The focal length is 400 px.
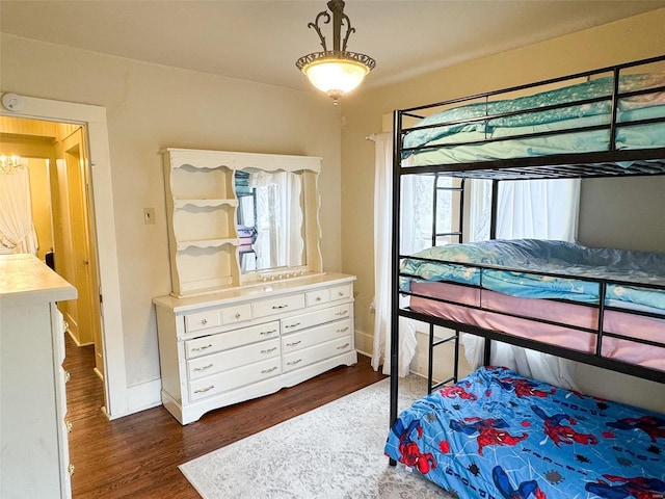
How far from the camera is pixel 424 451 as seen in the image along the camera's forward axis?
2.12 metres

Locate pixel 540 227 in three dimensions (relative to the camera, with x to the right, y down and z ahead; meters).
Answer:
(1.41, -0.15, 2.70)

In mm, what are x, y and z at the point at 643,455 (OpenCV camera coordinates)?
(1450, 961, 1861)

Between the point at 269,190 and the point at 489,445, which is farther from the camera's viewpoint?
the point at 269,190

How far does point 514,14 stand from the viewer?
7.18 ft

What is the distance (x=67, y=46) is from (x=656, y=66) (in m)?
3.54

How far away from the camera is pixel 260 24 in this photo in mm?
2283

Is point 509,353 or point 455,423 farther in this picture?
point 509,353

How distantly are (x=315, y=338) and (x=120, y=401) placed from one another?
1.56 metres

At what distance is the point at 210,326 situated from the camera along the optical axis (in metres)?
2.89

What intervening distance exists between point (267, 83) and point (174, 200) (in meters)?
1.36

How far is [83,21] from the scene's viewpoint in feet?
7.34

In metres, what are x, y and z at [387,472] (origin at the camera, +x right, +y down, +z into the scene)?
(0.31, 1.28, 2.29)

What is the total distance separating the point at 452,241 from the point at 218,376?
2.11m

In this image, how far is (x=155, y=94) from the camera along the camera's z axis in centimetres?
297

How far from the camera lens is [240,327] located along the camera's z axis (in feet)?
9.98

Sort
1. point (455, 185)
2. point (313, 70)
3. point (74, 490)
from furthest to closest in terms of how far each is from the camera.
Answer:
point (455, 185) > point (74, 490) > point (313, 70)

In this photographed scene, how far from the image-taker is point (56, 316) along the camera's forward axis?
1203 mm

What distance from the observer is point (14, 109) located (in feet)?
7.94

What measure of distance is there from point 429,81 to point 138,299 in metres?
2.85

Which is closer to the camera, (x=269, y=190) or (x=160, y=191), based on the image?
(x=160, y=191)

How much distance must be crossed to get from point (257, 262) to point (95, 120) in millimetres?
1633

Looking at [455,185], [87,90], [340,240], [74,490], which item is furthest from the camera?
[340,240]
